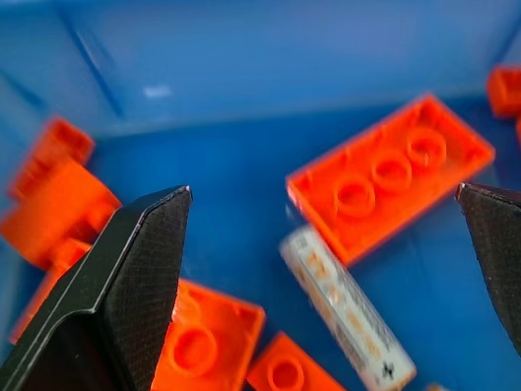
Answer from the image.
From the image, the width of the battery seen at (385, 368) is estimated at 1.4 cm.
